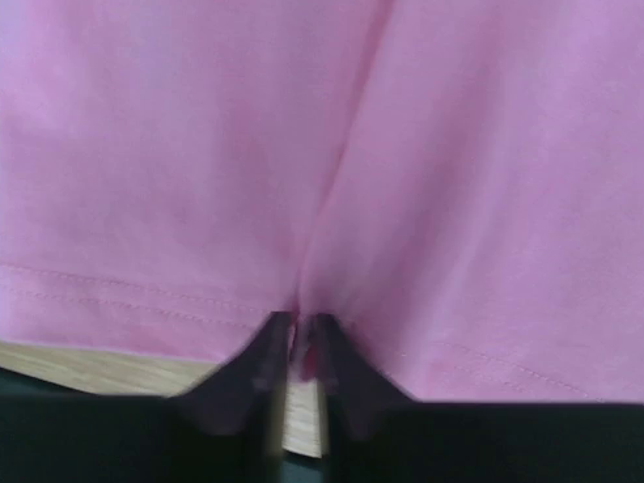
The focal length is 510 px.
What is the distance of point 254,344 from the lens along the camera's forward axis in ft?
0.38

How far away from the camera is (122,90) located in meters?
0.14

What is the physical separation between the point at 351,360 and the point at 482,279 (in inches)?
2.20

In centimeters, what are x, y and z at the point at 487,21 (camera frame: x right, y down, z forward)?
(3.9, -5.1, 12.3)

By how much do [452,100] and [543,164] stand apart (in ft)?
0.09

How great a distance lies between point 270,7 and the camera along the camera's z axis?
0.13 metres

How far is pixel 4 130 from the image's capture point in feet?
0.46

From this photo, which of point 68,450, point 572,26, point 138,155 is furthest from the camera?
point 138,155

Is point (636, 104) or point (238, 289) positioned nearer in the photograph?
point (636, 104)

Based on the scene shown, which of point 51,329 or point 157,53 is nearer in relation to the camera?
point 157,53

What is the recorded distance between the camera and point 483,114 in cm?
12.9

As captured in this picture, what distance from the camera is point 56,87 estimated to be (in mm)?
137

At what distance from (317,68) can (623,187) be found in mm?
83

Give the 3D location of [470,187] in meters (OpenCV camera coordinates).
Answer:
(0.039, -0.014, 0.136)

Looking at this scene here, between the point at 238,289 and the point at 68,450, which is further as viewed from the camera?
the point at 238,289

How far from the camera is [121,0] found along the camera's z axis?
0.13 m

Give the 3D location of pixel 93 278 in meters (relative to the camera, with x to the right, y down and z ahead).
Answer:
(-0.068, 0.011, 0.151)

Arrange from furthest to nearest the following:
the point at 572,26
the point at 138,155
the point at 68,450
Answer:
the point at 138,155 → the point at 572,26 → the point at 68,450

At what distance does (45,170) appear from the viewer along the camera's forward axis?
14.4cm

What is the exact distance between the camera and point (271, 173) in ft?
0.46

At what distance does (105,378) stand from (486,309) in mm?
131

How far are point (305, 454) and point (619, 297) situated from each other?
0.372 ft
